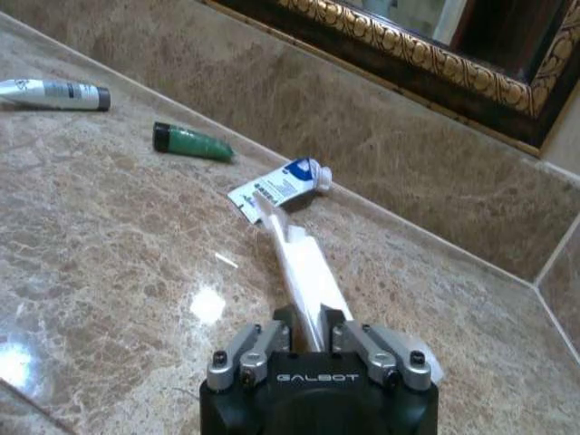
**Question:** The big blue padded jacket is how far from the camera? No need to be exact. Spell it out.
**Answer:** no big blue padded jacket in this image

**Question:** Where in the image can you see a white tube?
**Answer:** column 54, row 93

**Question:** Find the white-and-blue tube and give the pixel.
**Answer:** column 283, row 184

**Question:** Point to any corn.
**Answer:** no corn in view

